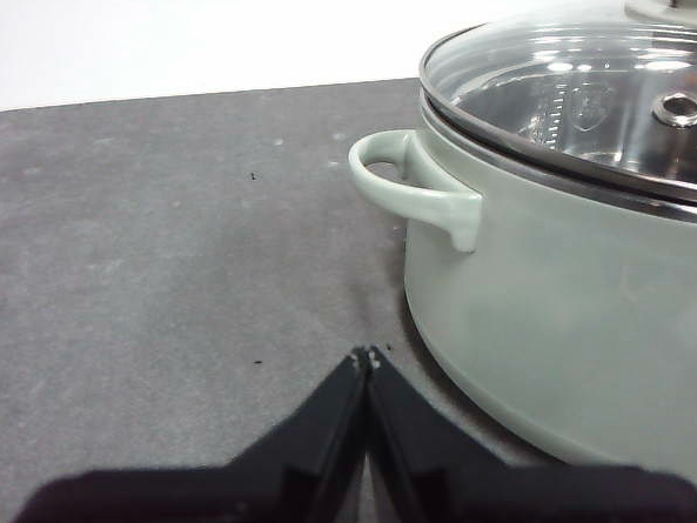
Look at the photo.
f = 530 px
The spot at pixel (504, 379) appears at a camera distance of 22.6 cm.
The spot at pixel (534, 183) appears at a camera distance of 17.4 cm.
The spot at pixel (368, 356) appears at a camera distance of 12.4 cm.
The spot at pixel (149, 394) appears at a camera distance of 28.8 cm.
